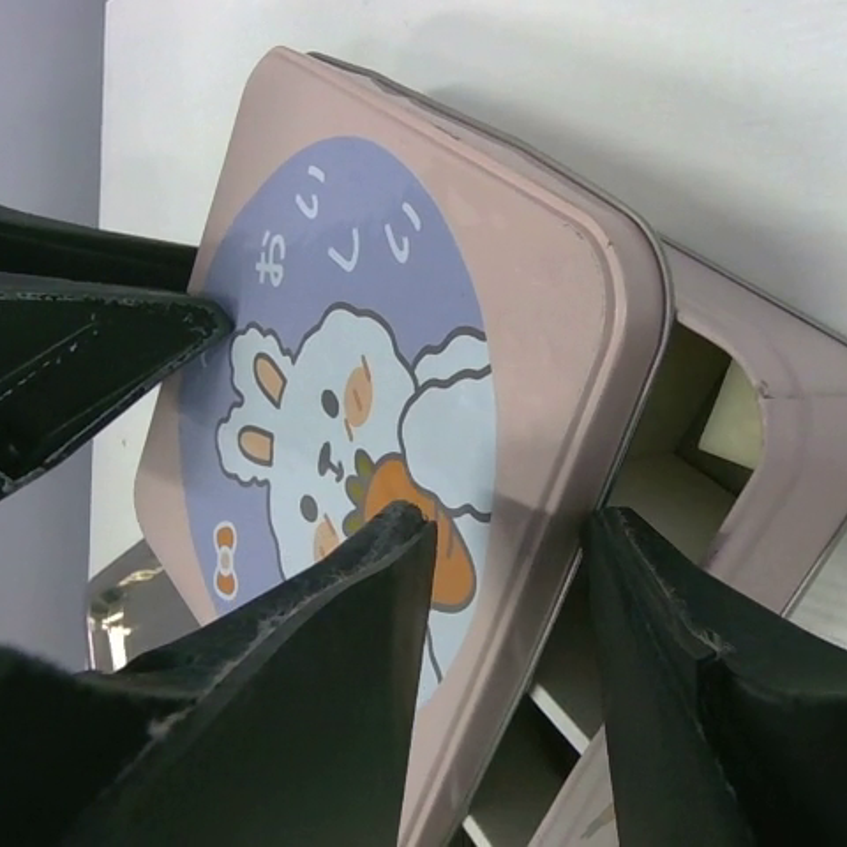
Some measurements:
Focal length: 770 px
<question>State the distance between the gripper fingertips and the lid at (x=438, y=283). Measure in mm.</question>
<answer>It's 51 millimetres.</answer>
